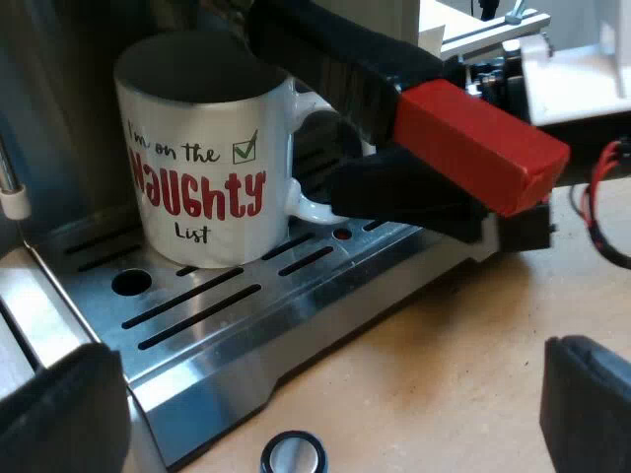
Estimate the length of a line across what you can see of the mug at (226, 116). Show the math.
True size ≈ 11.5 cm
Endpoints: (212, 31), (252, 260)
Size in the image = sqrt((252 - 212)^2 + (260 - 31)^2) = 232 px
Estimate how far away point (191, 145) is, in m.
0.260
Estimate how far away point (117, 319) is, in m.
0.281
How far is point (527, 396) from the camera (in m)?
0.332
